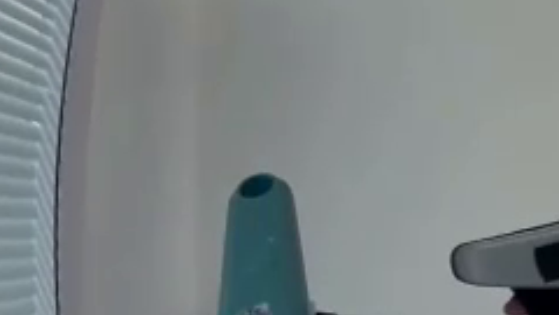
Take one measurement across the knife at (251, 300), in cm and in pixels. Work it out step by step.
True size ≈ 2.8 cm
Edge pixels: (219, 302), (307, 299)
Size in pixels = √((307 − 219)² + (302 − 299)²) = 88 px
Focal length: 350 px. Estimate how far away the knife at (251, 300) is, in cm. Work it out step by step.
Distance from the camera = focal length × true size ÷ size in pixels = 350 × 2.8 ÷ 88 = 11.1 cm
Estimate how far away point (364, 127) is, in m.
0.55
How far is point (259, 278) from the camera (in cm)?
11.0
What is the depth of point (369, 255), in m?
0.51
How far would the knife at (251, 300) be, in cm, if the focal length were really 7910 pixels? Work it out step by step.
Distance from the camera = focal length × true size ÷ size in pixels = 7910 × 2.8 ÷ 88 = 251.7 cm
